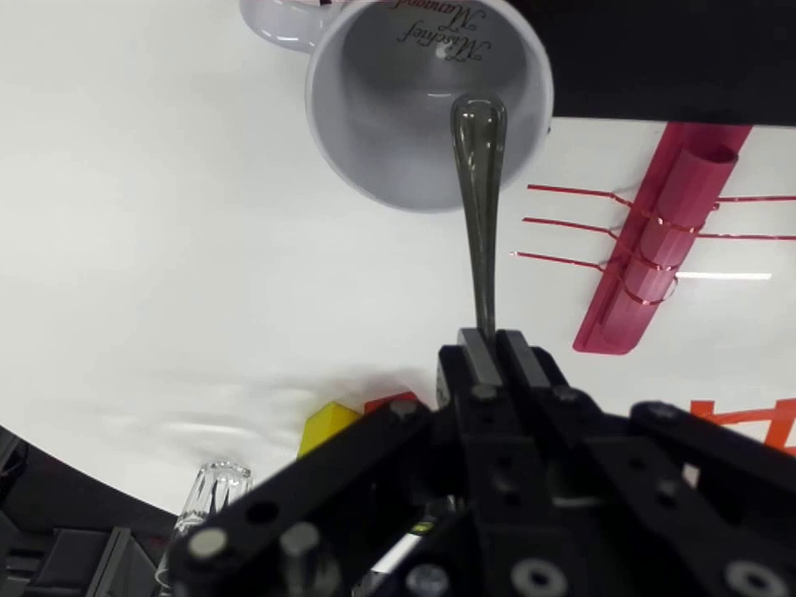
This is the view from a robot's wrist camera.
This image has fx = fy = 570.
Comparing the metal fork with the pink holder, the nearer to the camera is the metal fork.
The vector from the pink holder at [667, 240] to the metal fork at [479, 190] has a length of 8 in.
